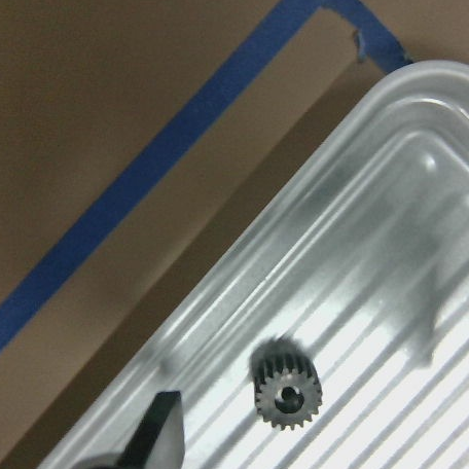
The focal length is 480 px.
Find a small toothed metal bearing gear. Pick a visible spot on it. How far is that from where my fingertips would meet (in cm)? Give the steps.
Where the fingertips would meet: pixel (325, 399), depth: about 16.0 cm
Small toothed metal bearing gear: pixel (286, 384), depth: about 14.7 cm
Ahead = object depth - fingertip depth = 14.7 - 16.0 = -1.3 cm
Right of the fingertips: about -1.3 cm
Down from the fingertips: about -0.9 cm
Total distance = sqrt(ahead^2 + right^2 + down^2) = sqrt((-1.3)^2 + (-1.3)^2 + (-0.9)^2) = 2.0 cm
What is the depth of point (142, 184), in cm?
14.8
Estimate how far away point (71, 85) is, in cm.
14.2
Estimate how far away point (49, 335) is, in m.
0.152
